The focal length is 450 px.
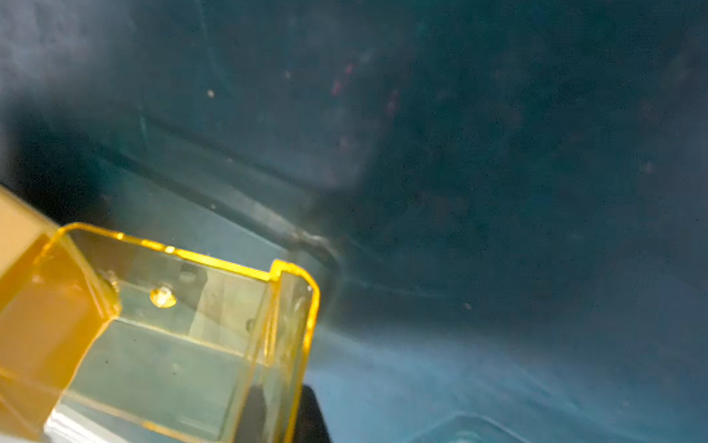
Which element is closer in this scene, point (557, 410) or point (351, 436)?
point (557, 410)

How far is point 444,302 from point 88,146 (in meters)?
0.08

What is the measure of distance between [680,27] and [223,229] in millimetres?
80

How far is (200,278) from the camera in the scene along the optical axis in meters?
0.10

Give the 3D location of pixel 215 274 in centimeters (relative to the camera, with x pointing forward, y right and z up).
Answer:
(10.0, -3.2, -1.1)

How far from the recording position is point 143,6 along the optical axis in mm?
67

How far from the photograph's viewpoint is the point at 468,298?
88mm

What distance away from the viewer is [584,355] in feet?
0.29

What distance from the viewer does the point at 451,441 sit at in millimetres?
120

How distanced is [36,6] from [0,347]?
64 mm

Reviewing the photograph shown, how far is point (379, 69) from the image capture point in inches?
2.53

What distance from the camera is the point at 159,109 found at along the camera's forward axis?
0.264 feet

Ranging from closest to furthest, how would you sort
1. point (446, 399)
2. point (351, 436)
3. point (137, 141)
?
point (137, 141) < point (446, 399) < point (351, 436)

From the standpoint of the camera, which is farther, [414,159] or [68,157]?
[68,157]

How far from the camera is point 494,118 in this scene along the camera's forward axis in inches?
2.56

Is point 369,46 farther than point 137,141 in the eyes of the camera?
No

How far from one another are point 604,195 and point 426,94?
0.087 feet

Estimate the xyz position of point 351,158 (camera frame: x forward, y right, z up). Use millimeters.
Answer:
(76, -1, 10)

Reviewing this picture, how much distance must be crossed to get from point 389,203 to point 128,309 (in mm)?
66

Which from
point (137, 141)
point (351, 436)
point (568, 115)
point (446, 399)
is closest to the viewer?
point (568, 115)

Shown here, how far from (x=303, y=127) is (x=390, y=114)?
15 mm

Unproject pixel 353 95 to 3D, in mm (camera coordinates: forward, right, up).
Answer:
(68, 0, 18)

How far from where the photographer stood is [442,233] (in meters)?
0.08
